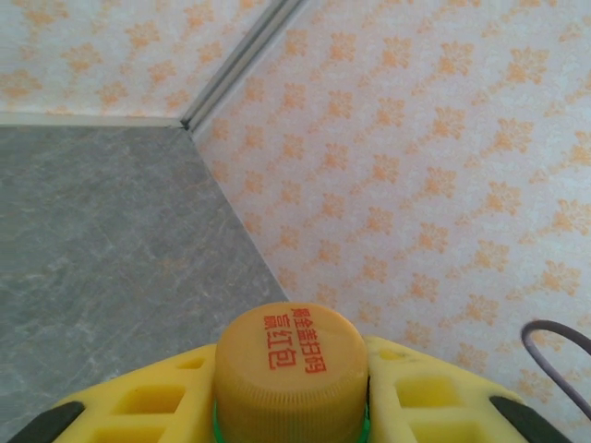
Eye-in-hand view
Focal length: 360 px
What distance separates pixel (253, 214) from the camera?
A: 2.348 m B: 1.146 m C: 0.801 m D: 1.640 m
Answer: C
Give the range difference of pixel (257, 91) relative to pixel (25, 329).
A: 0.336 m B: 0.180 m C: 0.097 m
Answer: A
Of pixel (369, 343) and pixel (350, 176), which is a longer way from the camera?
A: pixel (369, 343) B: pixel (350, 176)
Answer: B
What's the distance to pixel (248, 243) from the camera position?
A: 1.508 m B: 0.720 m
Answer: B
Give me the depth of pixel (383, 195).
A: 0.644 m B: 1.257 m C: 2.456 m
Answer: A
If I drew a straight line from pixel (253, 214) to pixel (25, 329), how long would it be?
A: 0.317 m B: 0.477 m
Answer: B
